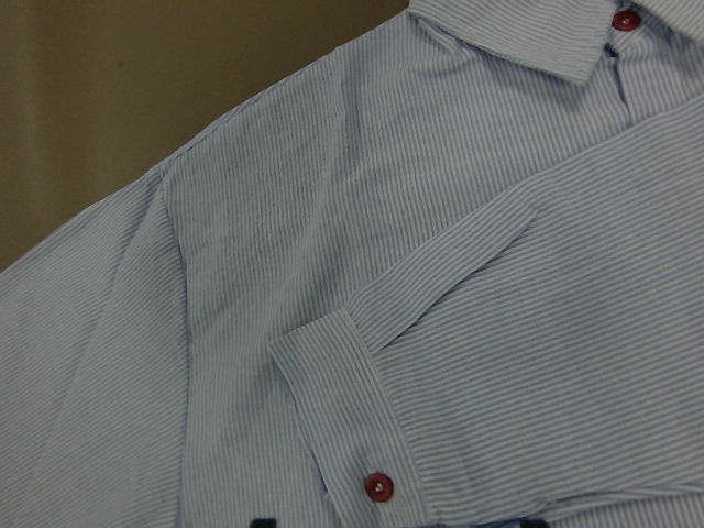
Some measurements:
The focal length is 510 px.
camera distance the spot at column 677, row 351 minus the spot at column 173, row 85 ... -11.7 cm
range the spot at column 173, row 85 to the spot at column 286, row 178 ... 10.9 cm
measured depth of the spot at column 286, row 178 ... 28.9 cm
